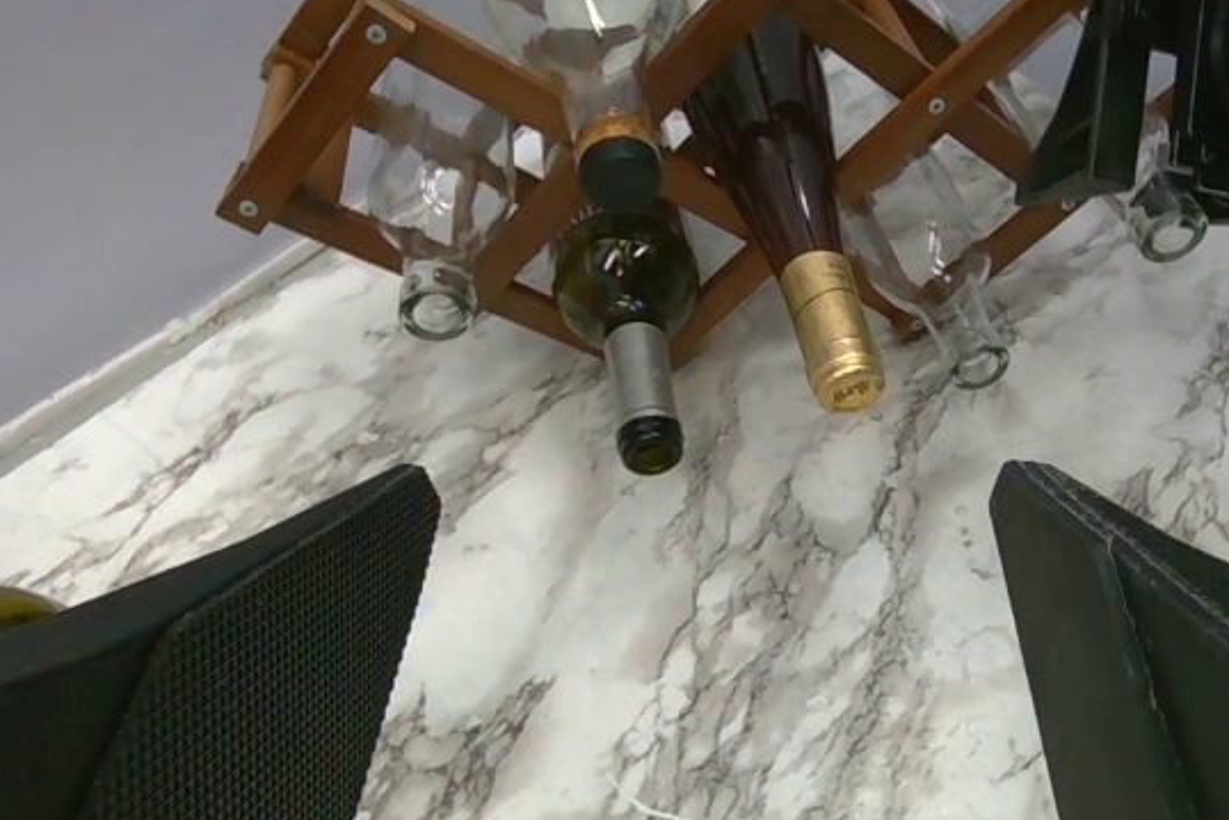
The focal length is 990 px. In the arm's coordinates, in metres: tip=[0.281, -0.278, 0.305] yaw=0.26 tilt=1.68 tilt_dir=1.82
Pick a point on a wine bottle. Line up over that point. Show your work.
Wine bottle: at (627, 268)
Spot straight below the gripper: below the image
Error right in the image ~ -0.063 m
Error up in the image ~ 0.277 m
Image right, in the arm's axes = (cos(yaw), sin(yaw)) = (cos(0.26), sin(0.26)) = (0.966, 0.257)
Image up, in the arm's axes = (-sin(yaw), cos(yaw)) = (-0.257, 0.966)
Move = error right * image right + error up * image up = -0.063 * (0.966, 0.257) + 0.277 * (-0.257, 0.966) = (-0.132, 0.251) m
New position = tip + move = (0.281, -0.278) + (-0.132, 0.251) = (0.149, -0.027) m
Distance to move = sqrt((-0.132)**2 + 0.251**2) = 0.284 m
Lined up before the move (within 0.02 m)? 0.284 >= 0.02, so no
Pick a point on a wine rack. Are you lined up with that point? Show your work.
Wine rack: at (357, 28)
Spot straight below the gripper: below the image
Error right in the image ~ -0.148 m
Error up in the image ~ 0.268 m
Image right, in the arm's axes = (cos(yaw), sin(yaw)) = (cos(0.26), sin(0.26)) = (0.966, 0.257)
Image up, in the arm's axes = (-sin(yaw), cos(yaw)) = (-0.257, 0.966)
Move = error right * image right + error up * image up = -0.148 * (0.966, 0.257) + 0.268 * (-0.257, 0.966) = (-0.212, 0.221) m
New position = tip + move = (0.281, -0.278) + (-0.212, 0.221) = (0.069, -0.057) m
Distance to move = sqrt((-0.212)**2 + 0.221**2) = 0.306 m
Lined up (within 0.02 m)? 0.306 >= 0.02, so no
